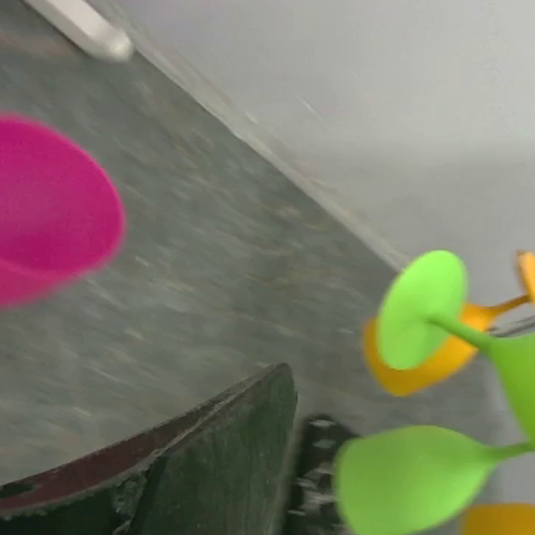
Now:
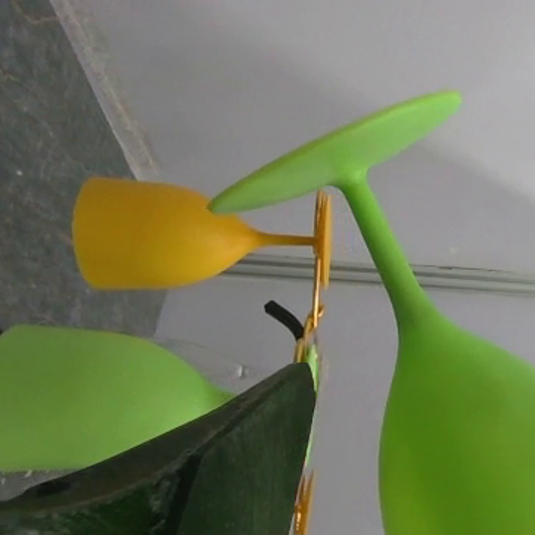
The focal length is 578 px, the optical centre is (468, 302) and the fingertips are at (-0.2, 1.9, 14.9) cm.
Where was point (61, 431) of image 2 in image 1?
[393, 510]
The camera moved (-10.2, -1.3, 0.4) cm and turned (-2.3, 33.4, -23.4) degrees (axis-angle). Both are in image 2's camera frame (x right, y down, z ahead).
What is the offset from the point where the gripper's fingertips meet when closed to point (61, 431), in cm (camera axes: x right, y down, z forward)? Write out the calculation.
In image 1: (393, 510)
Lens distortion: small
Without the rotation = (393, 510) rotated by (2.3, -33.4, 23.4) degrees = (-130, 406)
Parallax in x = -130 - 61 = -191 px
Pixels from centre = -130 - 468 = -598 px
Depth = (focal length * move right - pixels from centre * move ahead) / parallax = (578 * (-10.2) - (-598) * 0.4) / (-191) = (-5895.6 - (-239.2)) / (-191) = -5656.4 / (-191) = 29.6 cm
Right of the camera ≈ -21.2 cm
Down from the camera ≈ 6.7 cm
From the fingertips = (right, down, depth) - fingertips = (-21.2, 6.7, 29.6) - (-0.2, 1.9, 14.9) = (-21.0, 4.8, 14.7) cm
Between the fingers? no
